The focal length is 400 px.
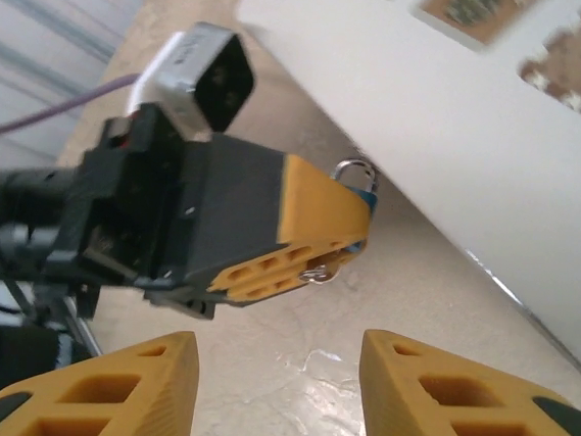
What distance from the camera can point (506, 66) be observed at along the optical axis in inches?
5.05

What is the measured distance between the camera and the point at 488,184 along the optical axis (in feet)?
0.397

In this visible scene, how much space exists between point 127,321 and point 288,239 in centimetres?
27.3

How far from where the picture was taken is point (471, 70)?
0.134 meters

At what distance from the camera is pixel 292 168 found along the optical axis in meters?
0.148

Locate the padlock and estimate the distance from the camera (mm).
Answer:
[370, 197], 174 mm

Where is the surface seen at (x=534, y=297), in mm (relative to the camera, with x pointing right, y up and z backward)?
(64, -21, -107)

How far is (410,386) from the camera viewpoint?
2.72 inches

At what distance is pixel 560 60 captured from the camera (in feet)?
0.397

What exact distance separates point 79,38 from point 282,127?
1.403 ft

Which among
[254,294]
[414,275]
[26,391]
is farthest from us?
[414,275]

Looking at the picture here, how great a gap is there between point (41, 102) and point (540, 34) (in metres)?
0.624

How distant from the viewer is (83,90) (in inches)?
23.08

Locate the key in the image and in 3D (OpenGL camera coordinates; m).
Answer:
[316, 272], at (0.011, -0.022, -0.169)

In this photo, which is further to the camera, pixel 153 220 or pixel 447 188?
pixel 153 220

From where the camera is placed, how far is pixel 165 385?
72 millimetres

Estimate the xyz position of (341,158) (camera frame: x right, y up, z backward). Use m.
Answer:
(0.034, 0.039, -0.267)

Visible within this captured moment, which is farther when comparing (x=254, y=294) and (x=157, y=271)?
(x=254, y=294)

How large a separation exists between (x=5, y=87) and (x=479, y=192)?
62.1 cm
